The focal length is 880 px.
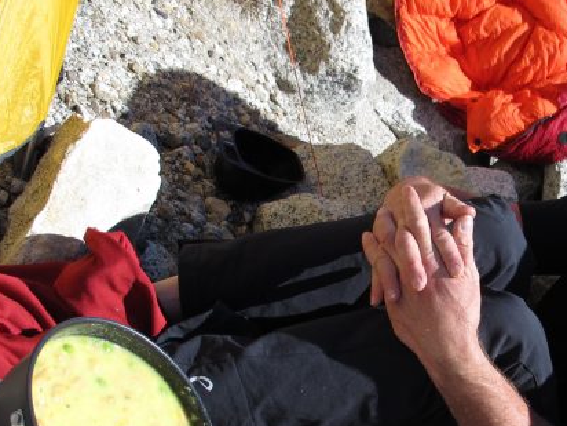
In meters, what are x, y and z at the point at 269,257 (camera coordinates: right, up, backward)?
(-0.04, -0.12, -2.44)

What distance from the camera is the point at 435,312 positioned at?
1981 millimetres

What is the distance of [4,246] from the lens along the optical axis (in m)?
2.81

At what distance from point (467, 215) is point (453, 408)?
0.47m

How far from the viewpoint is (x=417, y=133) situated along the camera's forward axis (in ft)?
14.5

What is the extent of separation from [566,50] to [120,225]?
2.49 metres

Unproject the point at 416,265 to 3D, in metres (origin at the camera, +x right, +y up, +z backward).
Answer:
(0.31, -0.12, -2.01)

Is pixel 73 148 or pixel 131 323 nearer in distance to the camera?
pixel 131 323

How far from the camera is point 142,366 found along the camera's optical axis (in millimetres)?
1745

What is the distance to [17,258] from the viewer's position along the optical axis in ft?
8.65

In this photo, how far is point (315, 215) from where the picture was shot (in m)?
3.20

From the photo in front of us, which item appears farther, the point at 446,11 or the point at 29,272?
the point at 446,11

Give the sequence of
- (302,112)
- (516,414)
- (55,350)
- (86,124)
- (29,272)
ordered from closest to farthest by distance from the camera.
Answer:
(55,350) → (516,414) → (29,272) → (86,124) → (302,112)

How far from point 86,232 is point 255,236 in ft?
1.62

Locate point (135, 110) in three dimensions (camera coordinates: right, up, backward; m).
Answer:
(-0.54, 0.37, -3.43)

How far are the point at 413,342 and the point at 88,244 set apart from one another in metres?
0.96

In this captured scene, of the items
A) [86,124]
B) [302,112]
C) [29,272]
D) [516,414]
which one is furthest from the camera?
[302,112]

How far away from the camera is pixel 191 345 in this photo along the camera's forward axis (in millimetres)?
2098

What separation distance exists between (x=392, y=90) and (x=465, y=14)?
1.73 ft

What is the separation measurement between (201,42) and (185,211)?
3.14ft

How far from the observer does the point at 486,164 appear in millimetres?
4454

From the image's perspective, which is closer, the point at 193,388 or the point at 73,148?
the point at 193,388

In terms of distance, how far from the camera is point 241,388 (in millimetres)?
2024
